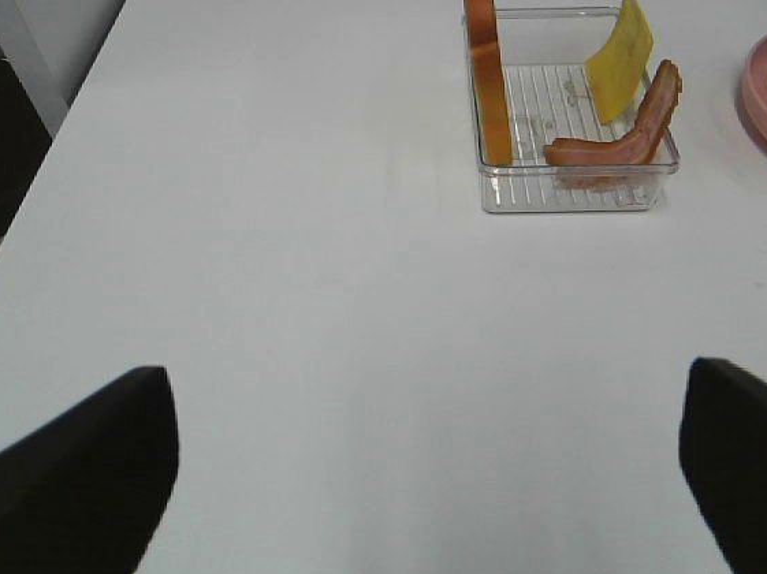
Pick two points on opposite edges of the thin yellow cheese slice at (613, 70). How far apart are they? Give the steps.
Actual size: about 8.3 cm
Opposite edges: (596, 109), (642, 9)
Apparent size = sqrt((642 - 596)^2 + (109 - 9)^2) = 110 px
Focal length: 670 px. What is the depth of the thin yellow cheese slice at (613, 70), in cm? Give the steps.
Depth = focal length * actual size / apparent size = 670 * 8.3 / 110 = 50.6 cm
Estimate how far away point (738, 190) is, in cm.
49.9
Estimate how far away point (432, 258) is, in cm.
45.4
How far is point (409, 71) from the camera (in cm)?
58.8
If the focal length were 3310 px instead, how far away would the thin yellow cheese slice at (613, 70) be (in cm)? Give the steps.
Depth = focal length * actual size / apparent size = 3310 * 8.3 / 110 = 249.8 cm
